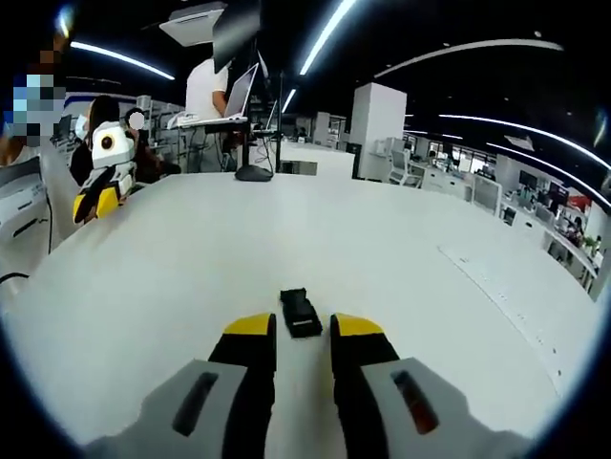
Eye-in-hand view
**Question:** How distant is the laptop at pixel (238, 96) from the small black buckle at pixel (300, 313), in m? No need to be exact. Digits only.
**Answer:** 0.94

**Question:** How distant is the spot at (157, 88) from the white table at pixel (430, 316), in m? No need to be exact. Digits only.
**Answer:** 6.18

**Question:** How distant is the spot at (135, 242) from the white shirt at pixel (210, 88), in m? No need to be exact. Digits only.
**Answer:** 1.12

**Question:** How distant is the spot at (454, 327) from the spot at (206, 305), in m? No need to be exact. Digits only.
**Answer:** 0.21

**Question:** How distant is the spot at (414, 227) from the spot at (462, 143), in m? No need to be exact. Digits only.
**Answer:** 5.58

**Question:** Depth check: which is nearer the camera, the white shirt at pixel (210, 88) or the laptop at pixel (238, 96)?
**Answer:** laptop

**Question:** Looking from the camera, how much further away is the spot at (414, 227) than the spot at (135, 242), in m? No need to be exact. Digits only.
**Answer:** 0.14

